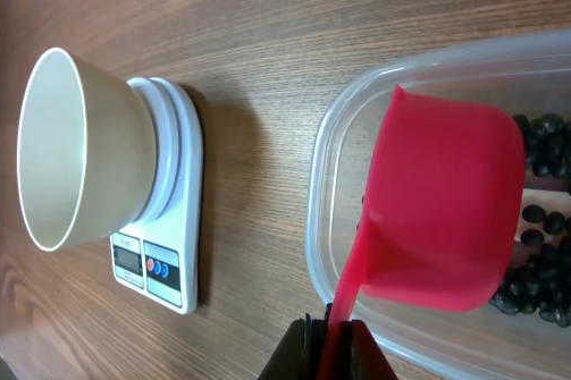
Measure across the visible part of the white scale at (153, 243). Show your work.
Actual size ~ 21.6 cm
Edges: (152, 298), (161, 78)
Size in the image = sqrt((161 - 152)**2 + (298 - 78)**2) = 220 px
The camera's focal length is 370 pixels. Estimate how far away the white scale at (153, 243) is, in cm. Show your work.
Distance from the camera = focal length * actual size / size in the image = 370 * 21.6 / 220 = 36.3 cm
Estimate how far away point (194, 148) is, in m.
0.328
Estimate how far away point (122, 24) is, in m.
0.450
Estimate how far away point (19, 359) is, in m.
0.720
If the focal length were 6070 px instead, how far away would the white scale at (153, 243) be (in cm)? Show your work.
Distance from the camera = focal length * actual size / size in the image = 6070 * 21.6 / 220 = 596.0 cm
